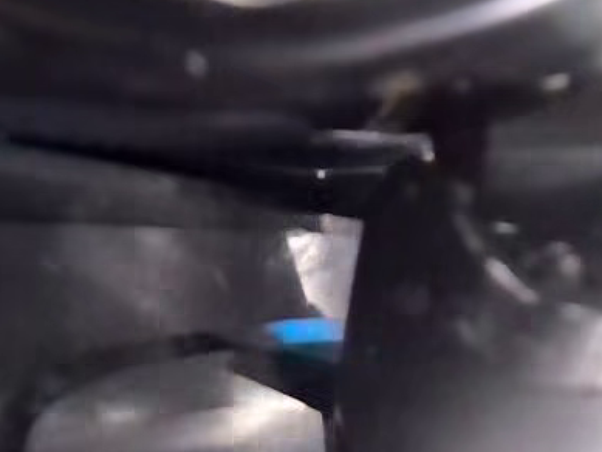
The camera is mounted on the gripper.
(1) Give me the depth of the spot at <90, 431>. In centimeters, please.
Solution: 6.0 centimeters
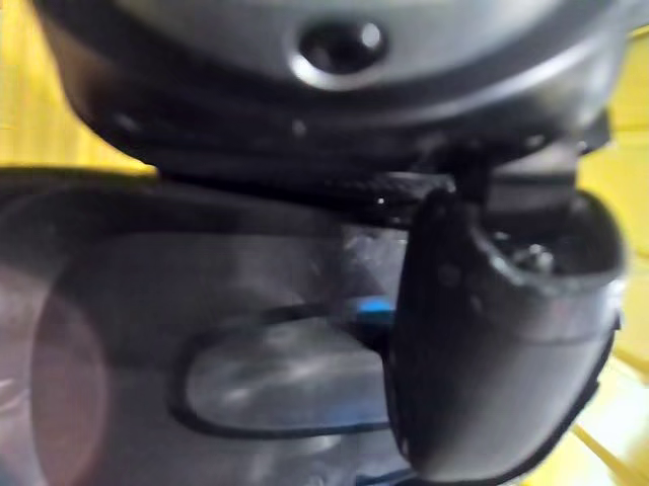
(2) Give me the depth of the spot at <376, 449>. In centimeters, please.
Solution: 10.0 centimeters
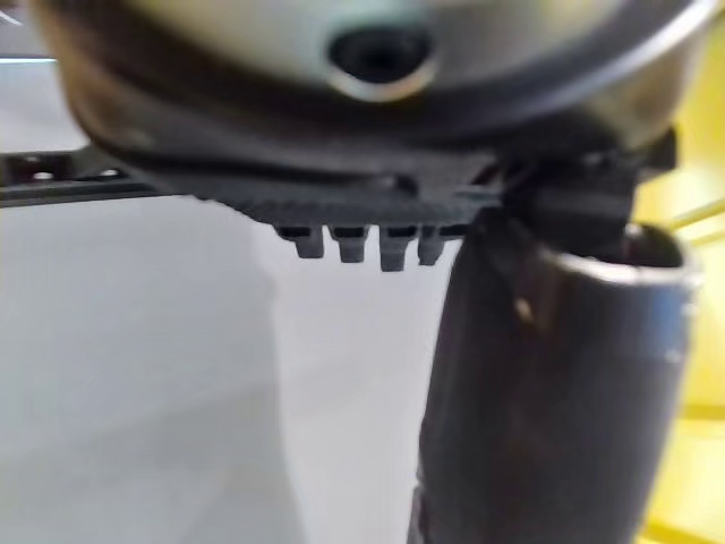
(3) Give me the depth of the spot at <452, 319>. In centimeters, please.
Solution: 6.2 centimeters
